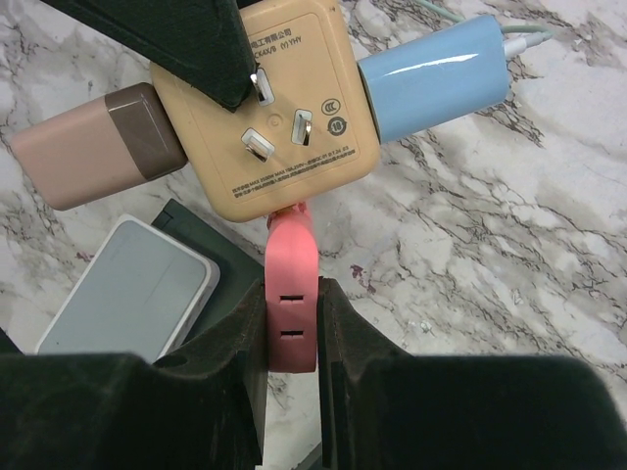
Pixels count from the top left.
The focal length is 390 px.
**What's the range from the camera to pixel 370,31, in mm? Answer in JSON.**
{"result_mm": 307}

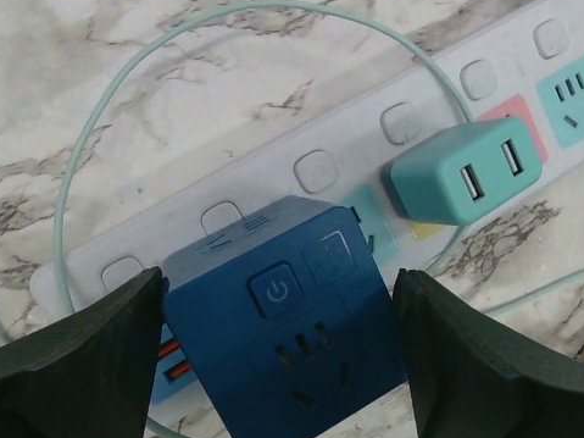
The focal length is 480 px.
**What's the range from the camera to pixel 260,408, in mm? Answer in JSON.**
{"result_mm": 130}

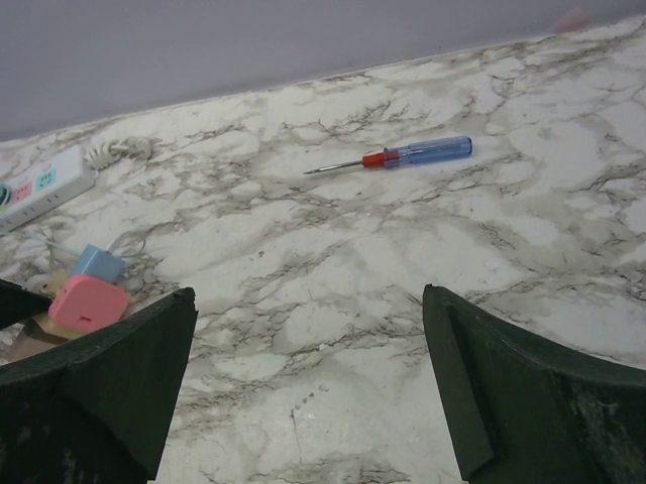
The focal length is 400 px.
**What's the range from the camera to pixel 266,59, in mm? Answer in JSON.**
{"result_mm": 575}

